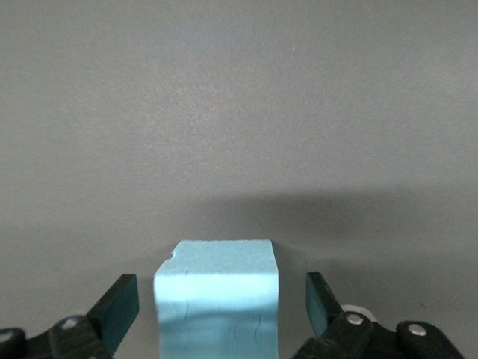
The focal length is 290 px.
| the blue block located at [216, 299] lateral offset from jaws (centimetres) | left 0.1 |
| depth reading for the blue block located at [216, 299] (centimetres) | 13.0 |
